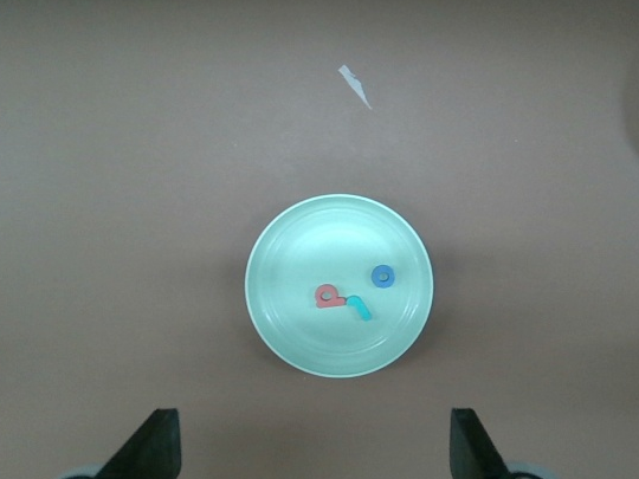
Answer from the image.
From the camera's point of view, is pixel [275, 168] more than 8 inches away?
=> Yes
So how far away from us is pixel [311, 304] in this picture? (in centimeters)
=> 50.6 centimeters
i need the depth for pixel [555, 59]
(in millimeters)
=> 475 millimeters
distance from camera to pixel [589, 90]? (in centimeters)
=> 47.6 centimeters
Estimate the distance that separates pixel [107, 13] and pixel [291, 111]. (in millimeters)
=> 219 millimeters
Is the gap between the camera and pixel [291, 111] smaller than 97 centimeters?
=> Yes
